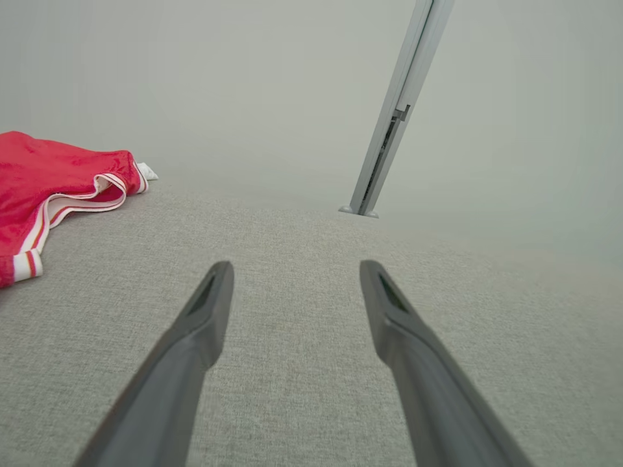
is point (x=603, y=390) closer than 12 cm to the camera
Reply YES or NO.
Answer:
NO.
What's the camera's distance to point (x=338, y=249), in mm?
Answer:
~359 mm.
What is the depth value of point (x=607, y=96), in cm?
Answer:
~71.3 cm.
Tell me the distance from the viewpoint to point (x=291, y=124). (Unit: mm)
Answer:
~701 mm.
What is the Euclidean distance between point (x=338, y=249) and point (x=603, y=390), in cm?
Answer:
~25.8 cm.
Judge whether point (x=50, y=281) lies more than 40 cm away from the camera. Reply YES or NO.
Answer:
NO.
